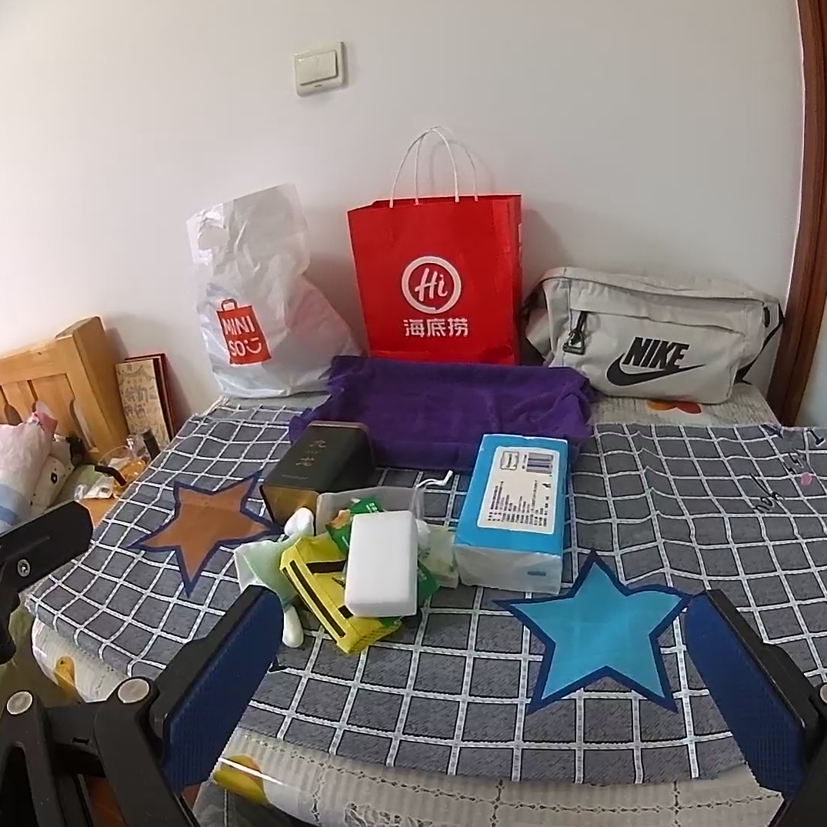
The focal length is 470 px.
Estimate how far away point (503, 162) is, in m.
0.63
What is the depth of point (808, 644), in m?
0.32
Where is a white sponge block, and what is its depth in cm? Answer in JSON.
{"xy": [382, 554], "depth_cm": 35.3}
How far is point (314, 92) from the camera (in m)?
0.57
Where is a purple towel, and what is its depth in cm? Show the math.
Location: (429, 415)
Opposite edges: (312, 409), (588, 423)
Apparent size = sqrt((588 - 312)^2 + (423 - 409)^2) = 276 px
Physical size ≈ 35.8 cm
Depth = focal length * physical size / apparent size = 470 * 35.8 / 276 = 61.0 cm
